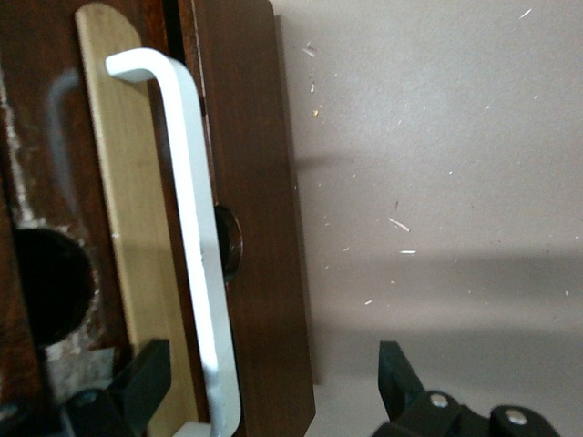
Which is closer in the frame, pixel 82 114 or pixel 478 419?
pixel 478 419

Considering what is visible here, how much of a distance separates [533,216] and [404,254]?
83 millimetres

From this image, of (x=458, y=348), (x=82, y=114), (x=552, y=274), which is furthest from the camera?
(x=458, y=348)

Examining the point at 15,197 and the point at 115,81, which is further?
the point at 115,81

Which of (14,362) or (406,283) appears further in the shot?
(406,283)

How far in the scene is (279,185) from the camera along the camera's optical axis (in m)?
0.246

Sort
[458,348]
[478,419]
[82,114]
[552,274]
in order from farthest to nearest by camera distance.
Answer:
[458,348]
[552,274]
[82,114]
[478,419]

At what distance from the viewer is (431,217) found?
244mm

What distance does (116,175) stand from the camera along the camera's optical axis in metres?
0.132

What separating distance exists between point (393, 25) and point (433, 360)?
0.783 feet

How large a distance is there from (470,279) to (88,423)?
8.99 inches

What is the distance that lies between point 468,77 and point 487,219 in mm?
93

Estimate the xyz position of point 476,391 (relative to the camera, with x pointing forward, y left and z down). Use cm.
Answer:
(24.7, -12.9, 11.9)

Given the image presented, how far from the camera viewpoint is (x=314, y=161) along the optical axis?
270mm

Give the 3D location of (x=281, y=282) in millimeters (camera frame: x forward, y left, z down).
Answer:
(242, 8, 41)

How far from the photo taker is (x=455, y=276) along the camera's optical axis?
0.801 ft

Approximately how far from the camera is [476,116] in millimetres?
225

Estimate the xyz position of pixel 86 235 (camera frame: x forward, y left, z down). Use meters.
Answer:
(0.122, 0.073, 0.005)

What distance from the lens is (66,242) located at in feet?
0.384

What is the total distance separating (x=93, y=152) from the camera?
127 millimetres

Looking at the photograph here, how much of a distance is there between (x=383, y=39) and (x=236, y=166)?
0.140 m

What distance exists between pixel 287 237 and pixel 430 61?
15.2 centimetres

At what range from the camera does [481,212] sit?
0.232m
